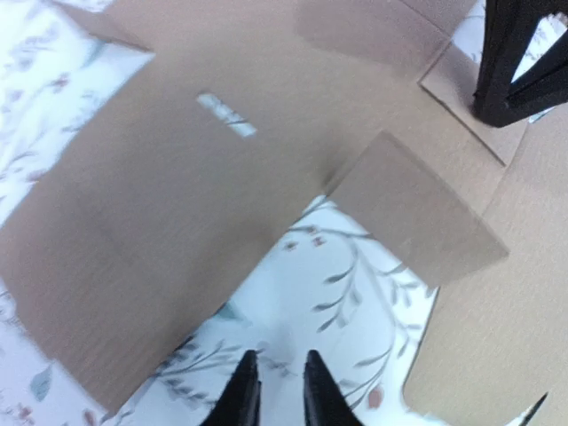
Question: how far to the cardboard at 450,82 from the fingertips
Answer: around 13.9 centimetres

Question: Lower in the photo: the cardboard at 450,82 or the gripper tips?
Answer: the gripper tips

